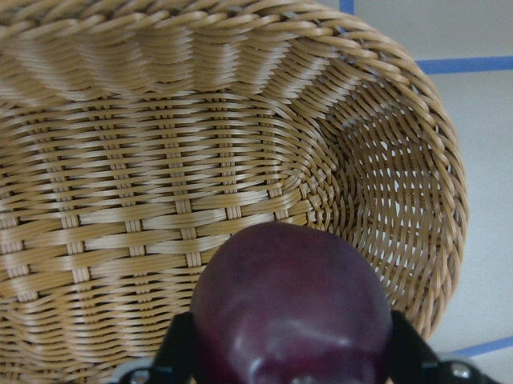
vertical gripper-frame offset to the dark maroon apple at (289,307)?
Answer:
21 mm up
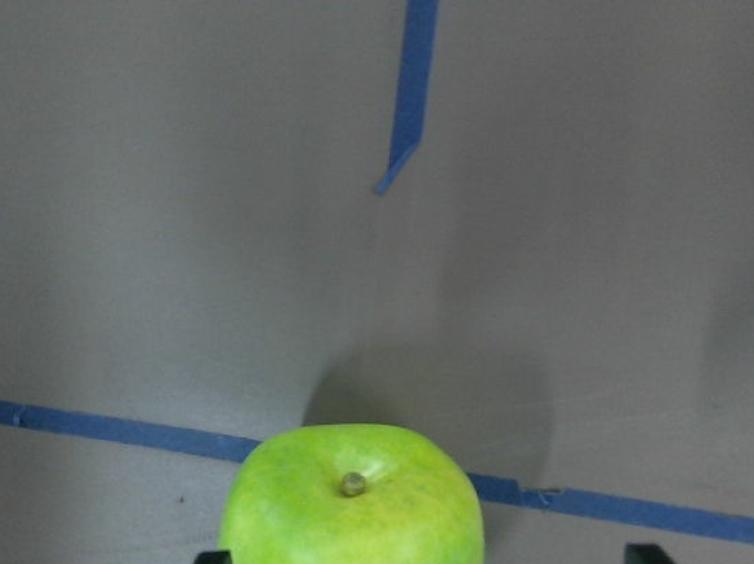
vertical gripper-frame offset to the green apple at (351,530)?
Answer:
4 mm up
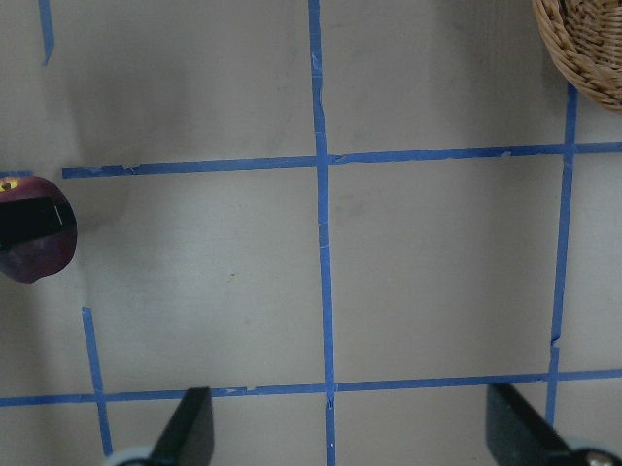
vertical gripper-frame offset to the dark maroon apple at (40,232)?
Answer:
41 mm up
